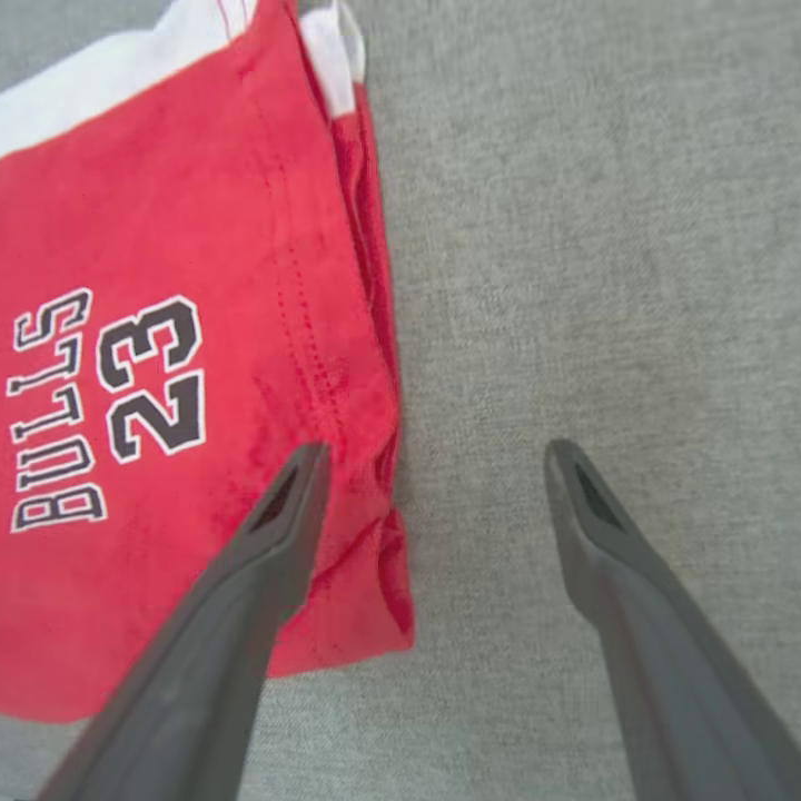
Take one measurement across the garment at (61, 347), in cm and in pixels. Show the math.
Actual size ~ 16.1 cm
Edge pixels: (46, 72), (83, 716)
Apparent size = sqrt((83 - 46)**2 + (716 - 72)**2) = 645 px
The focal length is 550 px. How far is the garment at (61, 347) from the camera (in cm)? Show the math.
Depth = focal length * actual size / apparent size = 550 * 16.1 / 645 = 13.7 cm
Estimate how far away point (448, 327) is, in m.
0.112
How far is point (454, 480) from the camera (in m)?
0.111
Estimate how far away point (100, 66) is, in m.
0.126
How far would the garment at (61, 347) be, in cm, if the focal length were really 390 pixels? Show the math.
Depth = focal length * actual size / apparent size = 390 * 16.1 / 645 = 9.7 cm
